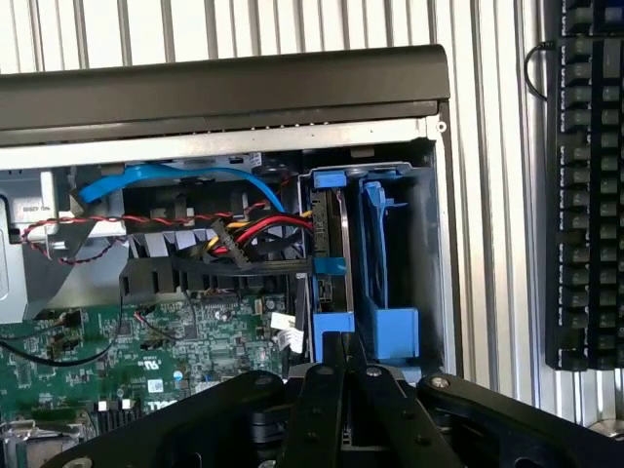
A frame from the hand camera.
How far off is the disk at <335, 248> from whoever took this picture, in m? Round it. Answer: Estimated at 0.21 m.
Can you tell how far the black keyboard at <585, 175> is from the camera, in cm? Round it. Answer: Estimated at 32 cm.
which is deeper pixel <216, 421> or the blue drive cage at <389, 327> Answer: I'd go with the blue drive cage at <389, 327>.
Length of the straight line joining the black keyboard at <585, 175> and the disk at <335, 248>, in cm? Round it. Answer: Estimated: 25 cm.
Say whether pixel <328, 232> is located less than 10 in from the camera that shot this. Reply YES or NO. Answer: YES
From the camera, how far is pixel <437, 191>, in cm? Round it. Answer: Estimated at 19 cm.
